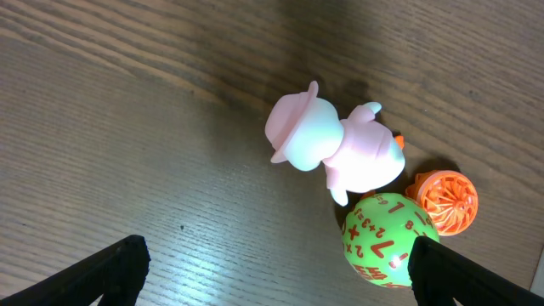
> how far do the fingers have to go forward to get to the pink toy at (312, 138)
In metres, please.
0.096 m ahead.
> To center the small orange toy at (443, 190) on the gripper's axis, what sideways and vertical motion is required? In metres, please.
The gripper should go 0.134 m right and 0.050 m down.
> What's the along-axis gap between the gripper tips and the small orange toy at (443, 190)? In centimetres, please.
About 11.1 cm.
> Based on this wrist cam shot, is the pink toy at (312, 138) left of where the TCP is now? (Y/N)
N
